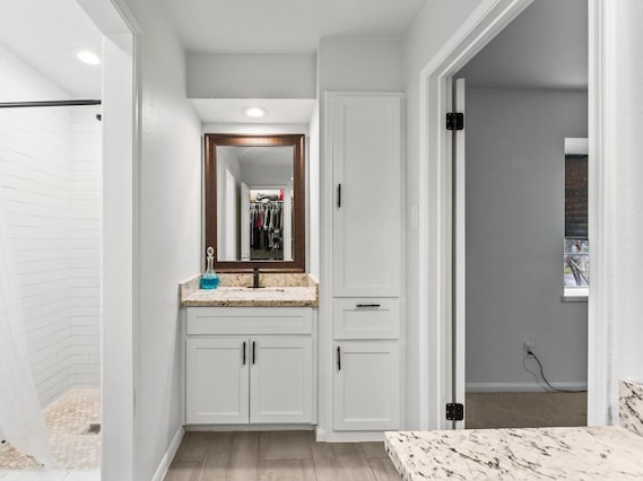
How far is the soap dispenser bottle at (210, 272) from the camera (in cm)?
317.2
